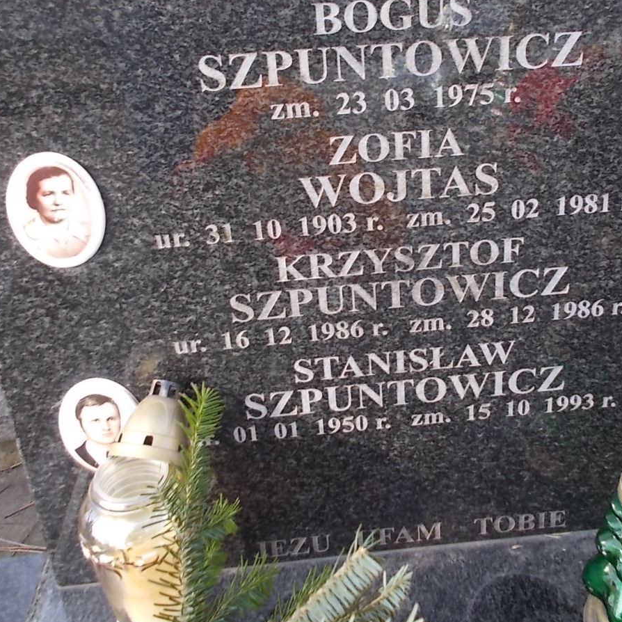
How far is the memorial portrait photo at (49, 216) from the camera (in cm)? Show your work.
Edges: (55, 152), (55, 267)
Actual span ≈ 11.1 cm
Span in the image = 267 - 152 = 115 px
Focal length ≈ 840 px
Depth = focal length * actual span / span in the image = 840 * 11.1 / 115 = 81.1 cm
